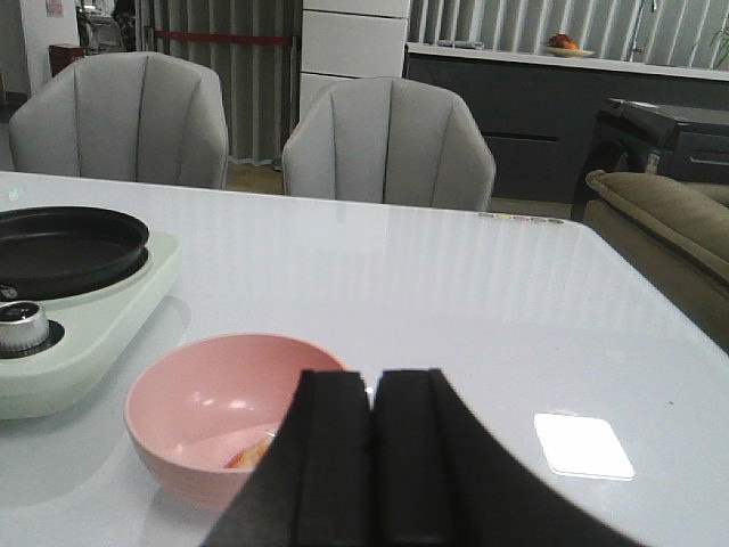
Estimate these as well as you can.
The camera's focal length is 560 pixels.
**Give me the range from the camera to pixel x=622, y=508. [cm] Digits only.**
35.8

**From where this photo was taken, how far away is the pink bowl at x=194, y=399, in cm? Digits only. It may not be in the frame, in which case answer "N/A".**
37.8

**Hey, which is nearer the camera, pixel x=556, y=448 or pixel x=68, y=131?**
pixel x=556, y=448

